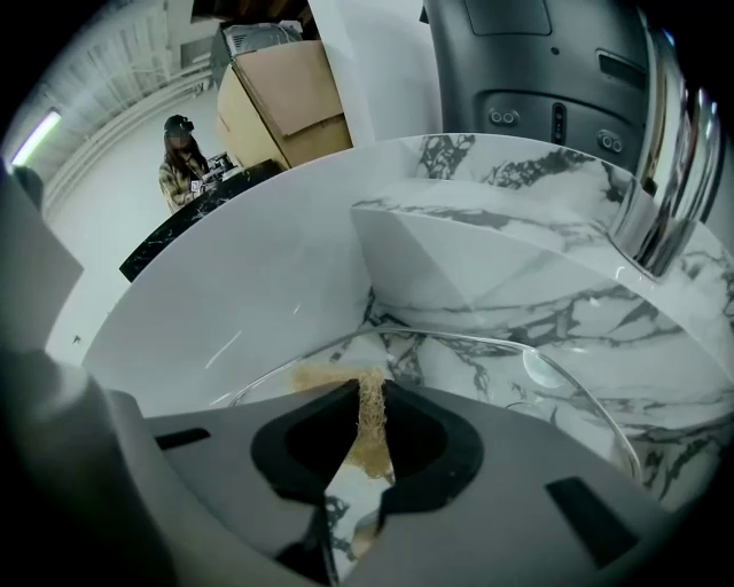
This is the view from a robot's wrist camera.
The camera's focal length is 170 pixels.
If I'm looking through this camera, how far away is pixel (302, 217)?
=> Close to 104mm.
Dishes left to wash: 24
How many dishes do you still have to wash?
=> 24 dishes
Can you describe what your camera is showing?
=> My gripper is holding something tan and fibrous near a clear, glass-like item with a rounded rim, with white-and-grey marbled surfaces around it and a person in a dark cap in the background.
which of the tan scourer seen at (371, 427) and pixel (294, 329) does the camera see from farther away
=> Pixel (294, 329) is the farther one.
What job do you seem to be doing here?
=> Probably scrubbing a clear item
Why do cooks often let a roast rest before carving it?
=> Resting helps the meat hold on to more of its juices when it is cut.
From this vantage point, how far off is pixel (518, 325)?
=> Depth: 88mm.
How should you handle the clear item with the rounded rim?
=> Hold it gently but securely and avoid knocking it against the hard surfaces, as it may be breakable.
